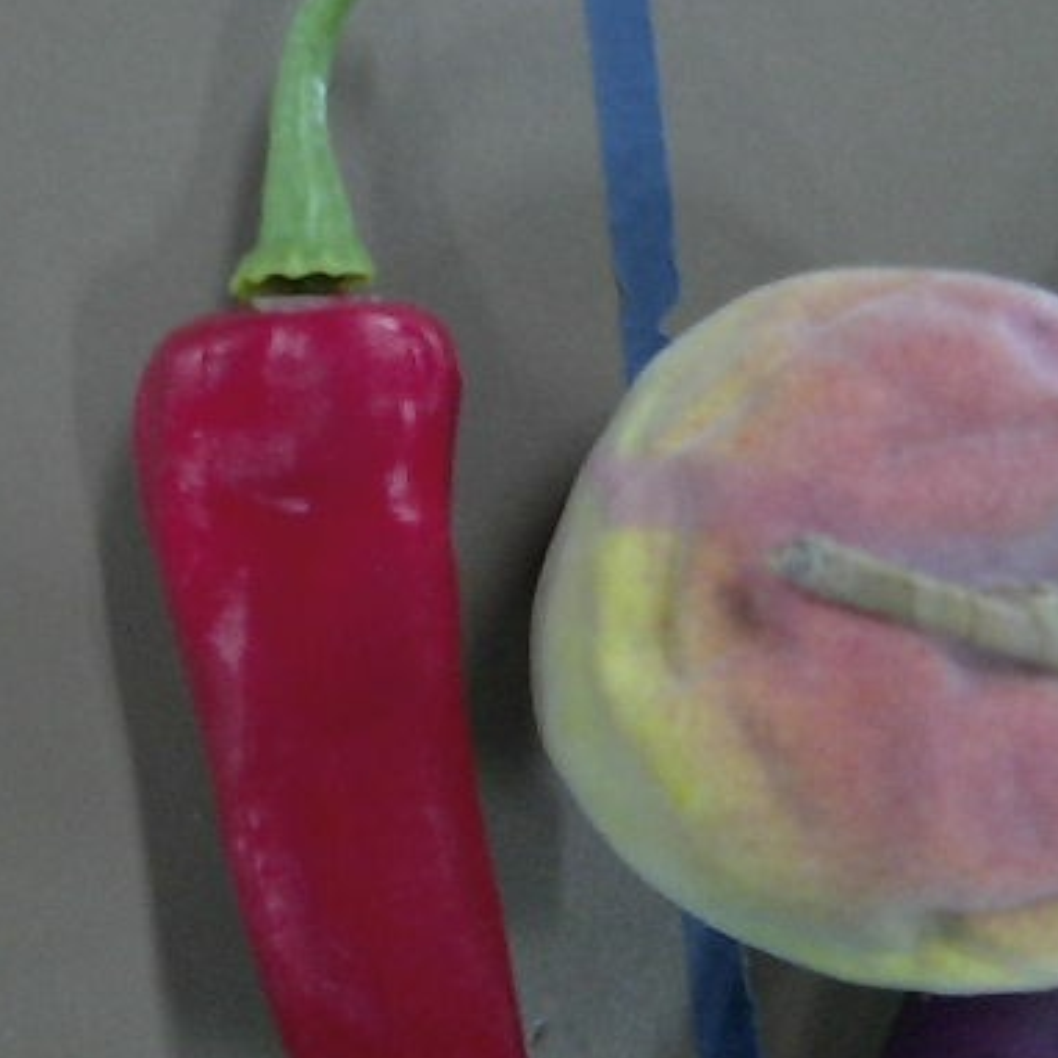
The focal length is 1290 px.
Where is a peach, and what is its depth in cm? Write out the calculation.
Location: (904, 810)
Edge pixels: (877, 984), (914, 271)
Apparent span = √((914 - 877)² + (984 - 271)²) = 714 px
Real span ≈ 7.4 cm
Distance = focal length × real span / apparent span = 1290 × 7.4 / 714 = 13.4 cm
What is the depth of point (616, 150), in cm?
18.5
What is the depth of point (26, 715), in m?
0.18
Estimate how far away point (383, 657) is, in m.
0.15
